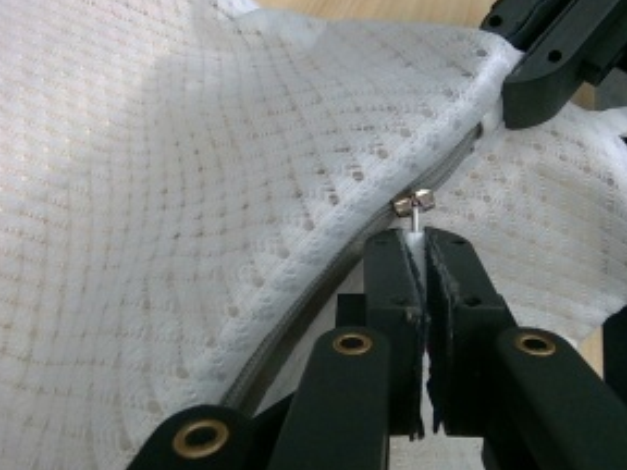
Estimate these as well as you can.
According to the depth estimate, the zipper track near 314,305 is 11.2 cm from the camera.
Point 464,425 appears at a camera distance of 7.4 cm.
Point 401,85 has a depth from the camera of 14.0 cm.
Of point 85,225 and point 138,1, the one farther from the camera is point 138,1.
